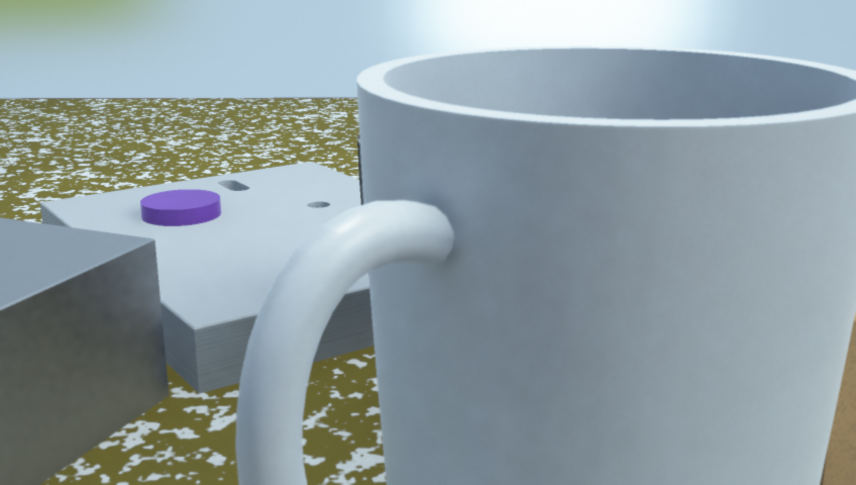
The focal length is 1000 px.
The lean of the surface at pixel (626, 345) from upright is 3°.
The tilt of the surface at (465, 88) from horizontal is 88°.
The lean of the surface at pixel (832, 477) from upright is 0°.
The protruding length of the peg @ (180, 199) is 0.7 centimetres.
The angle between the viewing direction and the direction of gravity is 72°.
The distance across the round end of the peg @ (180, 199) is 3.1 centimetres.
